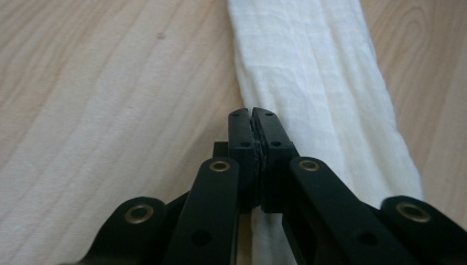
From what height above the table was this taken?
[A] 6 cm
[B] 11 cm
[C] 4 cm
[B]
